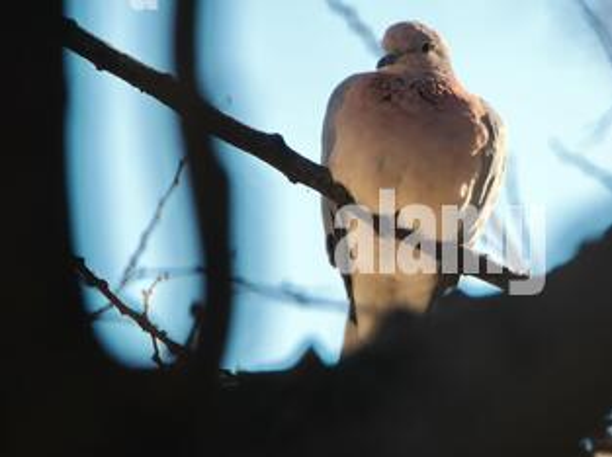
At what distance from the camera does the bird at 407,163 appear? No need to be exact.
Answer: 1038 mm
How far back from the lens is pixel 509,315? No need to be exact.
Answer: 558 mm
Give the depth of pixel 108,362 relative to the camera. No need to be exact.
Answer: 569 mm
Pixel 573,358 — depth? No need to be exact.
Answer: 551 mm
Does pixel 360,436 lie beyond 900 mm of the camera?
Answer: no
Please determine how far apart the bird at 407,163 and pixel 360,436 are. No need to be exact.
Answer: 491 mm
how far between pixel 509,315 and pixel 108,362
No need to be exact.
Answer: 129 mm
